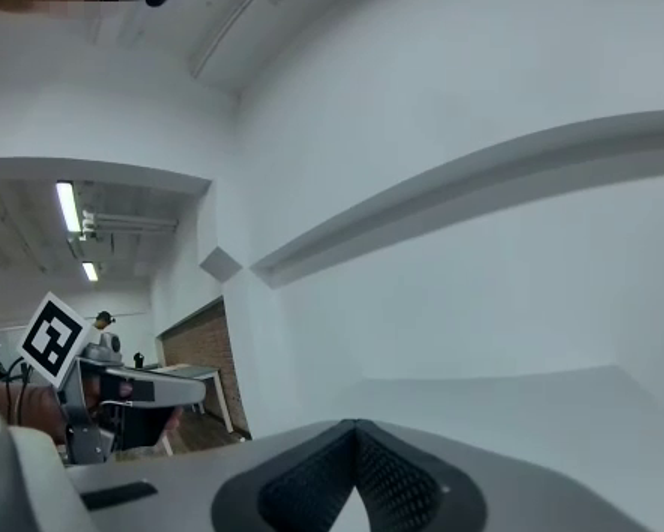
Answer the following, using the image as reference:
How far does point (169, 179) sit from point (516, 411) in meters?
2.060

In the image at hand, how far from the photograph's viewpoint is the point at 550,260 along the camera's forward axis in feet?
1.749

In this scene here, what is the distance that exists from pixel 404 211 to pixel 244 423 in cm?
236.5

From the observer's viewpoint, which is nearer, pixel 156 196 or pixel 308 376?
pixel 308 376

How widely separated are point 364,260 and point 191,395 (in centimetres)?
89.3

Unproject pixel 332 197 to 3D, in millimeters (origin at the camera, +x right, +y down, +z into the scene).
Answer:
(1, -290, 967)

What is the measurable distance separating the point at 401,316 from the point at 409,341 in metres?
0.109

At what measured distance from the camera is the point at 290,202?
3.817 ft

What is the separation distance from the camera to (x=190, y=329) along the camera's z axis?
2.888m

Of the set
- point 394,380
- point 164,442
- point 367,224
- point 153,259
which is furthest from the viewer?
point 153,259

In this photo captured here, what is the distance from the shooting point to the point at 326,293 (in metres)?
1.155

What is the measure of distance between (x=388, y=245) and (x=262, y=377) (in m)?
1.058

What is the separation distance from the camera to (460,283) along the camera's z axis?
728 mm

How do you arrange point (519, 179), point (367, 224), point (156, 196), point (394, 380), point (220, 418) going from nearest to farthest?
point (519, 179) → point (394, 380) → point (367, 224) → point (220, 418) → point (156, 196)

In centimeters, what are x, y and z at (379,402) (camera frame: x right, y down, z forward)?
(15.7, 45.9, 66.6)

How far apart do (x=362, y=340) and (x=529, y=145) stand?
98.5 cm

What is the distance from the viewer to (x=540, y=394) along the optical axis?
1.307 ft

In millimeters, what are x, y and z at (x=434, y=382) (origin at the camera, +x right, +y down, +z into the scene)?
(385, 427, 717)

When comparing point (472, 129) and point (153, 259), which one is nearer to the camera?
point (472, 129)

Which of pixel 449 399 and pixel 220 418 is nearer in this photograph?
pixel 449 399

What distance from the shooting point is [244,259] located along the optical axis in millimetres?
1421

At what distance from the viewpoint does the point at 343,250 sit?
1.098 metres

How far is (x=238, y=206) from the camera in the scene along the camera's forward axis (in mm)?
1498
